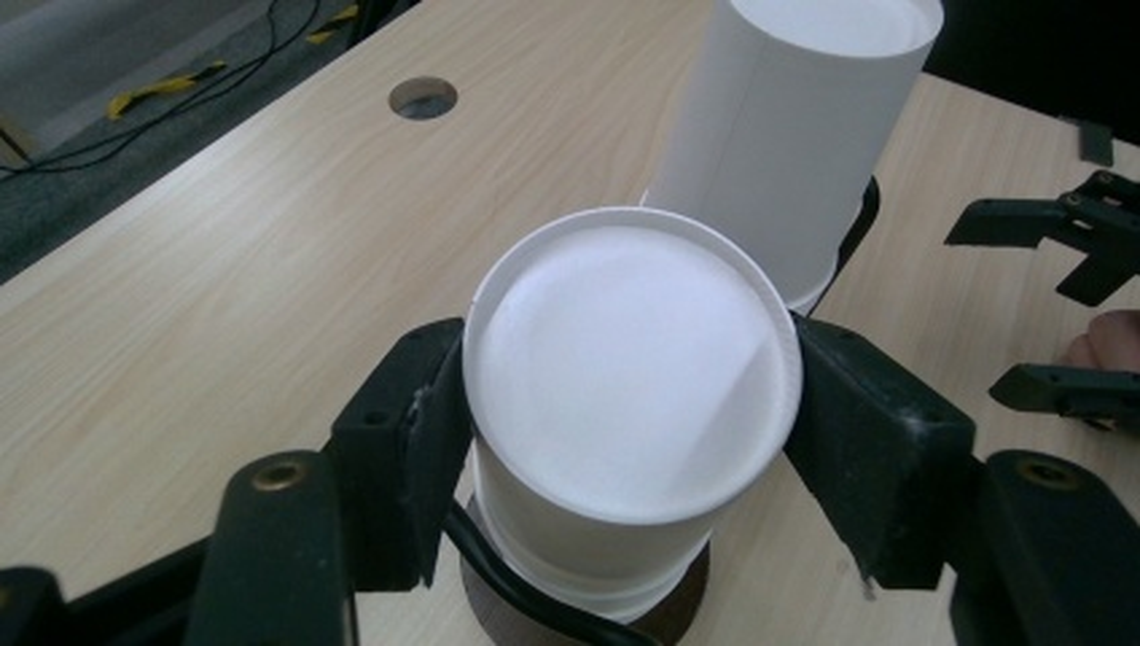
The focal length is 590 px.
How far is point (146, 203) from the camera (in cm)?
35.9
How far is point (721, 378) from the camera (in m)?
0.090
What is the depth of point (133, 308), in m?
0.319
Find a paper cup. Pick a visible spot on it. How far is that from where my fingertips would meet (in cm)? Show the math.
Where the fingertips would meet: at (620, 362), depth ≈ 11.4 cm
Paper cup: at (630, 348), depth ≈ 9.1 cm
Ahead = object depth - fingertip depth = 9.1 - 11.4 = -2.3 cm
Right of the fingertips ≈ 0.0 cm
Down from the fingertips ≈ -0.4 cm
Total distance = √(ahead² + right² + down²) = √((-2.3)² + 0.0² + (-0.4)²) = 2.3 cm
